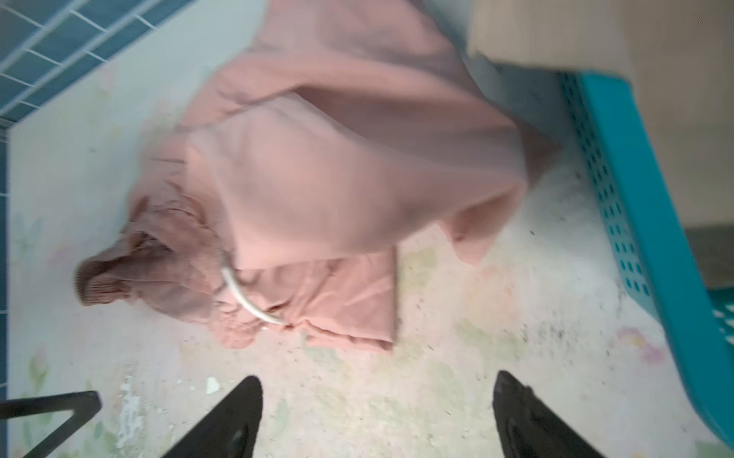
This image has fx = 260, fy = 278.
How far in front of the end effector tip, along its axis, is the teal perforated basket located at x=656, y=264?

16 millimetres

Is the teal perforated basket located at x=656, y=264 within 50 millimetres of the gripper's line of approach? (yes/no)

no

